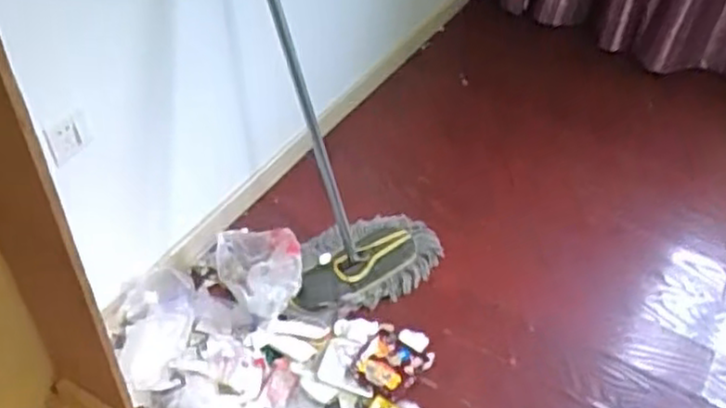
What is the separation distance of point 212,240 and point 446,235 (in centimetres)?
61.2

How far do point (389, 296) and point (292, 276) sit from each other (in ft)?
0.776

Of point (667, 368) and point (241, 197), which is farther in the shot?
point (241, 197)

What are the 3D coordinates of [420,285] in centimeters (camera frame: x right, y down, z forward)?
(14.0, 20.0, 173.4)

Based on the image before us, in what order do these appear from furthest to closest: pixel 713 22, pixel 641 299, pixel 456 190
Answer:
pixel 713 22 > pixel 456 190 > pixel 641 299

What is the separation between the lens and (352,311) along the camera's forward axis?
64.80 inches

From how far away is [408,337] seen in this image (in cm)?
160.9

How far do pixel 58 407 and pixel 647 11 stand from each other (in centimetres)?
233.6

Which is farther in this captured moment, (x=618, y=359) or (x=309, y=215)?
(x=309, y=215)

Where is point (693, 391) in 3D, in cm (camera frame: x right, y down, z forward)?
(74.8, 42.5, 159.2)

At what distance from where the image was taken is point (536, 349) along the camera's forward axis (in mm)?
1640

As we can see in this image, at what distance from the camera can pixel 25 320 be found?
1.276 meters

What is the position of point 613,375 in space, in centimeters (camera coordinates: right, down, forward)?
(57.3, 39.2, 161.4)

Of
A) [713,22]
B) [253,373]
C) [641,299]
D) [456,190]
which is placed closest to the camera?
[253,373]

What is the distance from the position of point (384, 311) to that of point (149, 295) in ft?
1.776

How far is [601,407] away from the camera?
61.12 inches

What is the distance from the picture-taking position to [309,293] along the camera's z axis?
1674mm

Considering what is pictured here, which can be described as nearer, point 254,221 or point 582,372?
point 582,372

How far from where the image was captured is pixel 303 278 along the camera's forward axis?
170.5cm

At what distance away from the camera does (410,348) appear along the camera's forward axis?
5.237ft

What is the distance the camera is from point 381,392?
4.909 feet

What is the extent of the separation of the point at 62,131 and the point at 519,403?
3.519ft

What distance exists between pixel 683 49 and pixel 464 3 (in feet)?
2.769
